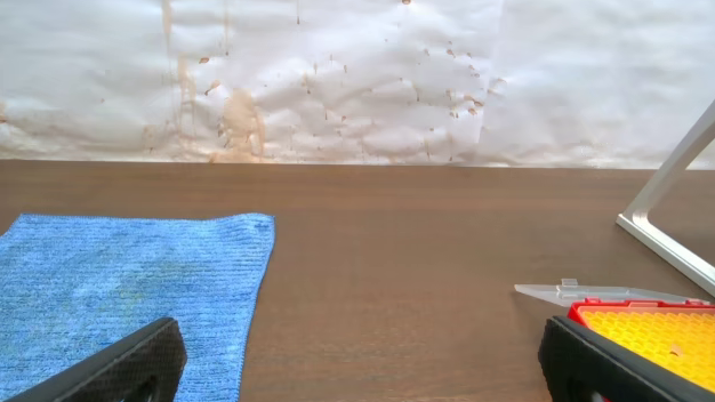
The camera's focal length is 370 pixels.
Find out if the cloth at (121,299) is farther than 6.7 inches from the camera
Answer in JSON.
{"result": true}
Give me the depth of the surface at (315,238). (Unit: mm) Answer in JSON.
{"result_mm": 431}
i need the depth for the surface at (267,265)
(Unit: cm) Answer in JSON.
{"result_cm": 38.2}
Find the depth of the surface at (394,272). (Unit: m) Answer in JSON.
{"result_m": 0.386}
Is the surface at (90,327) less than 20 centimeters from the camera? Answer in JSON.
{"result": false}
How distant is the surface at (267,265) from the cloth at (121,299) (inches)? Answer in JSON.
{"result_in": 5.2}
